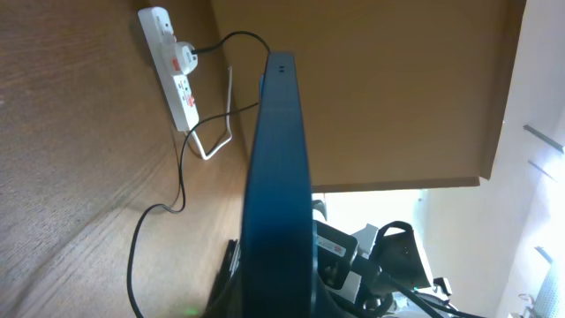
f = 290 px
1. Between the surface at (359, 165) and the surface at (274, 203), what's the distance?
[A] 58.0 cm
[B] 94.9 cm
[B] 94.9 cm
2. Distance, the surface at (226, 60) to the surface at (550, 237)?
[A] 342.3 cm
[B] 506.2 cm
[A] 342.3 cm
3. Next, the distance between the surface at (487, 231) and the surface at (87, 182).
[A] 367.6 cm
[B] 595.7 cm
[A] 367.6 cm
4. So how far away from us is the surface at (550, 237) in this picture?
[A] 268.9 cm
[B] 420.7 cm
[A] 268.9 cm
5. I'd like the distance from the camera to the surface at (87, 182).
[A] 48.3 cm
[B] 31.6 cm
[B] 31.6 cm
